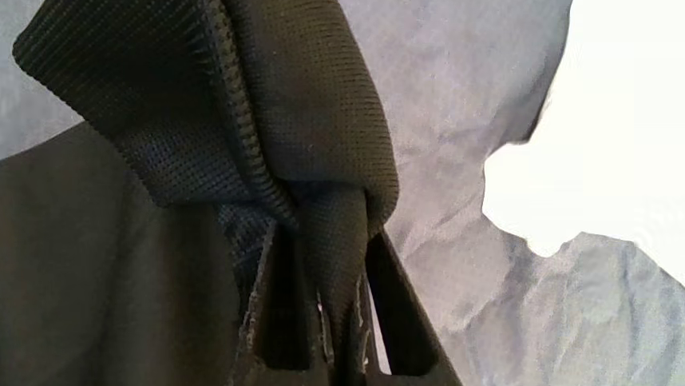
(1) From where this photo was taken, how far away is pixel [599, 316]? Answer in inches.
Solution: About 18.5 inches.
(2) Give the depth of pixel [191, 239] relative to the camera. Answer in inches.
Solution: About 8.9 inches.
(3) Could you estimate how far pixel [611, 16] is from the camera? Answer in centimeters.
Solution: About 43.6 centimeters.
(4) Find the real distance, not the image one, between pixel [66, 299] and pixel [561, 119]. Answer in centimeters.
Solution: About 36.5 centimeters.
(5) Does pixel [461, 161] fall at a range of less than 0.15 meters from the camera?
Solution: No.
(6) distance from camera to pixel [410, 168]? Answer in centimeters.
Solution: About 33.3 centimeters.
